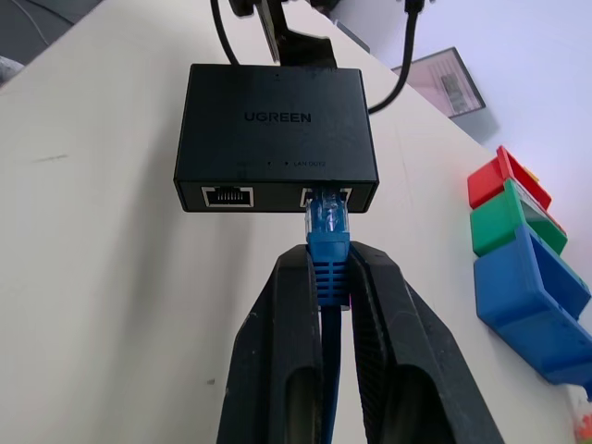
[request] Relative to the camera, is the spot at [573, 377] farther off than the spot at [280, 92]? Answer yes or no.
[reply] yes
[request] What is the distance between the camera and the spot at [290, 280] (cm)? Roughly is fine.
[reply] approximately 8 cm
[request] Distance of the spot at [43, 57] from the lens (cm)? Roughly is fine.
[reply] approximately 26 cm
